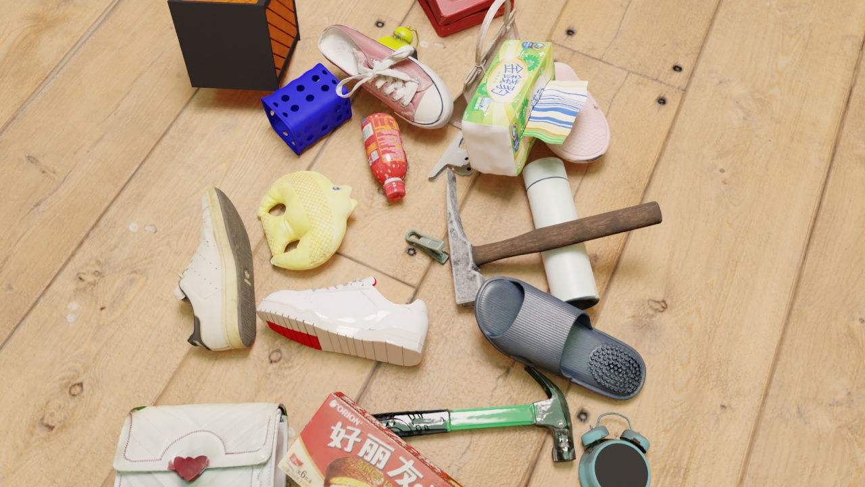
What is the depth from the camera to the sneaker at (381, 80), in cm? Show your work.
Edge pixels: (318, 47), (453, 101)
True size across the line of sight: about 22.2 cm
Size in the image = sqrt((453 - 318)^2 + (101 - 47)^2) = 145 px
Focal length: about 620 px
Depth = focal length * true size / size in the image = 620 * 22.2 / 145 = 94.9 cm
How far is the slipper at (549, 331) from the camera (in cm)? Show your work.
Edge pixels: (475, 299), (644, 382)
True size across the line of sight: about 24.8 cm
Size in the image = sqrt((644 - 475)^2 + (382 - 299)^2) = 188 px
Depth = focal length * true size / size in the image = 620 * 24.8 / 188 = 81.8 cm
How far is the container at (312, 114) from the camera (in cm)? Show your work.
Edge pixels: (270, 123), (338, 80)
True size across the line of sight: about 13.0 cm
Size in the image = sqrt((338 - 270)^2 + (123 - 80)^2) = 80 px
Depth = focal length * true size / size in the image = 620 * 13.0 / 80 = 100.8 cm
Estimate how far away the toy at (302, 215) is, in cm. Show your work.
Edge pixels: (257, 210), (354, 210)
True size across the line of sight: about 14.8 cm
Size in the image = 354 - 257 = 97 px
Depth = focal length * true size / size in the image = 620 * 14.8 / 97 = 94.6 cm
